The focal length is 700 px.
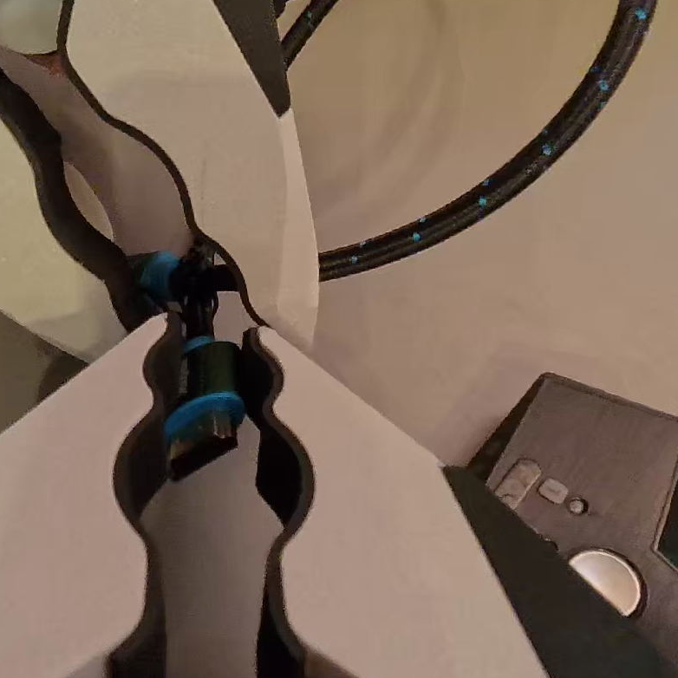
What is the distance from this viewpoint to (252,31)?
12.3 cm

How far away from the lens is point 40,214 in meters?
0.130

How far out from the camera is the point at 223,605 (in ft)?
0.533

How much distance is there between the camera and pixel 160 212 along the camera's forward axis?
0.218 metres

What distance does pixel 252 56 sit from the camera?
125 millimetres

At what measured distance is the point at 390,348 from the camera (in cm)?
20.9

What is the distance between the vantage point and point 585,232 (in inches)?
9.55
